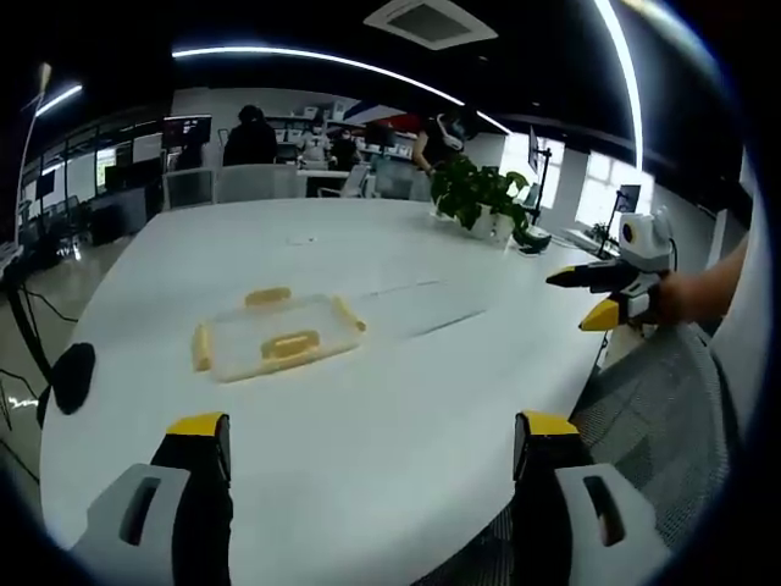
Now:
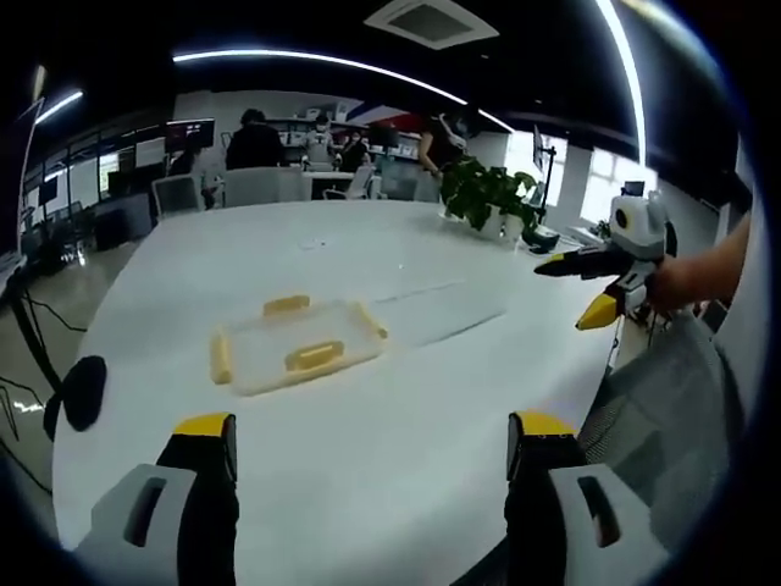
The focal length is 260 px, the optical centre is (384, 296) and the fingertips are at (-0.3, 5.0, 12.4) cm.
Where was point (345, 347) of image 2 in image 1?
[321, 337]
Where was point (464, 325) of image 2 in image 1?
[446, 320]
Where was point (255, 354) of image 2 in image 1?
[234, 343]
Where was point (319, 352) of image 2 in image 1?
[293, 341]
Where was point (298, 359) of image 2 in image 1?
[273, 347]
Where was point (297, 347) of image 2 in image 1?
[272, 336]
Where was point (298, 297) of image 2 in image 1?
[279, 289]
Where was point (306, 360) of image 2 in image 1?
[282, 349]
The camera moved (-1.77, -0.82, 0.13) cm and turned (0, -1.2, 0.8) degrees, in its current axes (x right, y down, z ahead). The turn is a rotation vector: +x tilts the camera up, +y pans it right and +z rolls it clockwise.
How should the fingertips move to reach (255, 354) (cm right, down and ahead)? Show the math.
Match in image 1: (234, 343)
Lens distortion: too large to triangulate
Estimated depth ≈ 25.5 cm
Right of the camera ≈ -14.2 cm
Down from the camera ≈ 6.4 cm
Offset = (right, down, depth) - fingertips = (-14.2, 6.4, 25.5) - (-0.3, 5.0, 12.4) = (-13.9, 1.4, 13.1) cm
Between the fingers? no
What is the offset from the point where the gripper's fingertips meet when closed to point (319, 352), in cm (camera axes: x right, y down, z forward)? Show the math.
Match in image 1: (293, 341)
Lens distortion: too large to triangulate
Estimated depth ≈ 23.9 cm
Right of the camera ≈ -6.2 cm
Down from the camera ≈ 5.4 cm
Offset = (right, down, depth) - fingertips = (-6.2, 5.4, 23.9) - (-0.3, 5.0, 12.4) = (-5.9, 0.4, 11.5) cm
Between the fingers? no
